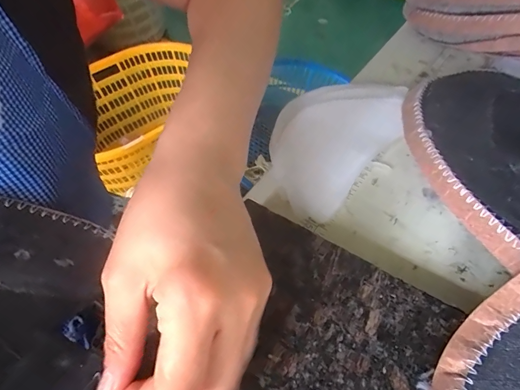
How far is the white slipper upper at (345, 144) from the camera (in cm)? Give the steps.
Edge pixels: (405, 87), (297, 212)
True size ≈ 14.8 cm
Size in pixels = √((405 − 297)² + (212 − 87)²) = 165 px
Focal length ≈ 350 px
Distance from the camera = focal length × true size / size in pixels = 350 × 14.8 / 165 = 31.4 cm
